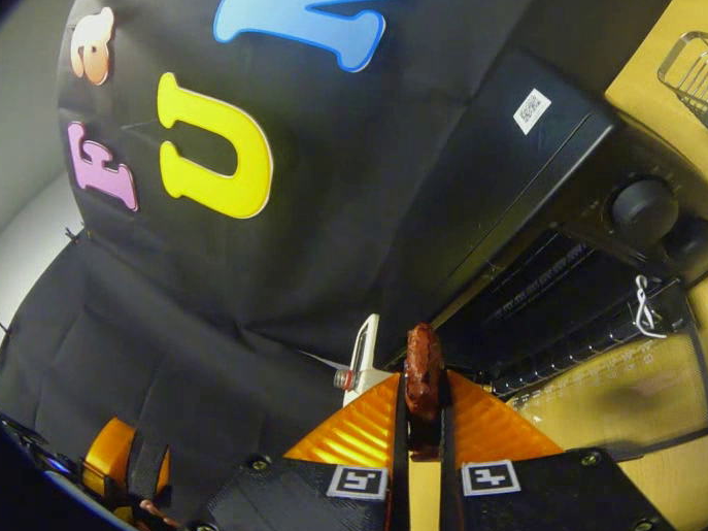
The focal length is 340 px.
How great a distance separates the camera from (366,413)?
0.341ft

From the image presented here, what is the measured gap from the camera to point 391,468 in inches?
2.86

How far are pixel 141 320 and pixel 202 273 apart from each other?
33.6cm

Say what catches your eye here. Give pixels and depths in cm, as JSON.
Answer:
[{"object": "black electric oven", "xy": [569, 209], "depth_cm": 14.3}, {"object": "food", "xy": [423, 371], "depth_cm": 11.0}]

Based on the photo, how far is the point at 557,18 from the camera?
25.4cm

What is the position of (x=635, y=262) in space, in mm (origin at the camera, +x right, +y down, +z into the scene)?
(181, 2, 158)

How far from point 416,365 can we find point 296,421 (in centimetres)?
105.0

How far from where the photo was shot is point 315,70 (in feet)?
1.397

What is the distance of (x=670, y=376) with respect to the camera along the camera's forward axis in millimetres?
154

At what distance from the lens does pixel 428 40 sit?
34.9 centimetres

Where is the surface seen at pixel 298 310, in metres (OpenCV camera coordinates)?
(-0.147, 0.134, 0.846)

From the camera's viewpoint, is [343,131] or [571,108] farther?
[343,131]

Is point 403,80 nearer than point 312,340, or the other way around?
point 403,80

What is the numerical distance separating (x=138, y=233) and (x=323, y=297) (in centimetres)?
56.4

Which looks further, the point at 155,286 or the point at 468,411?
the point at 155,286

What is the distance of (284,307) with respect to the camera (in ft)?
2.793

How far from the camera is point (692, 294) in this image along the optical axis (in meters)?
0.166

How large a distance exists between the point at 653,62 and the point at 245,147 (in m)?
0.680
